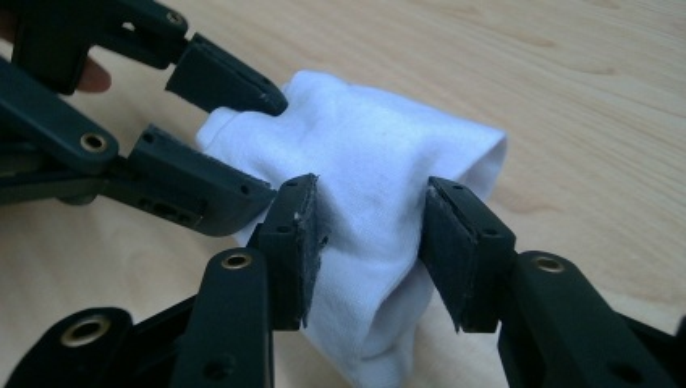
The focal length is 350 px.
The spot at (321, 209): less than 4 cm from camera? no
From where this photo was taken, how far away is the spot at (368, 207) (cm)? 8.8 cm, roughly.
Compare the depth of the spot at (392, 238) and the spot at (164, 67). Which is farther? It's the spot at (164, 67).
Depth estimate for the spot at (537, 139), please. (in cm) Depth: 15.9 cm.
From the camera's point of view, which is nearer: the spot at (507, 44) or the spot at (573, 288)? Going with the spot at (573, 288).
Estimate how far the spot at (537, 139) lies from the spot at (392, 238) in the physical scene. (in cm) Roughly 11.3 cm.
